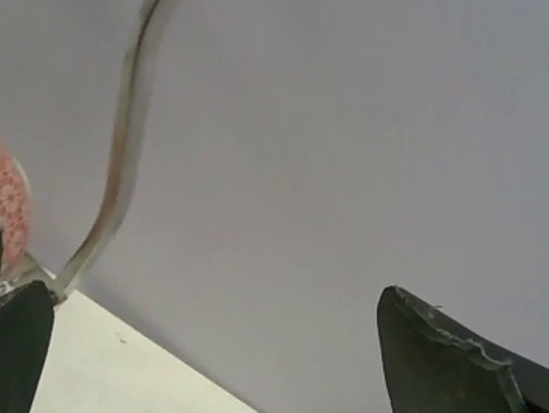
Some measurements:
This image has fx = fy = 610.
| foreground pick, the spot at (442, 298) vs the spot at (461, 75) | The spot at (461, 75). |
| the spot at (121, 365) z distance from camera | 47.7 centimetres. |
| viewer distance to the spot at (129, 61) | 33.5 centimetres. |
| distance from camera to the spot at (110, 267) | 50.0 centimetres. |
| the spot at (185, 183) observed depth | 46.8 centimetres. |
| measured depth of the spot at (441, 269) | 49.0 centimetres. |
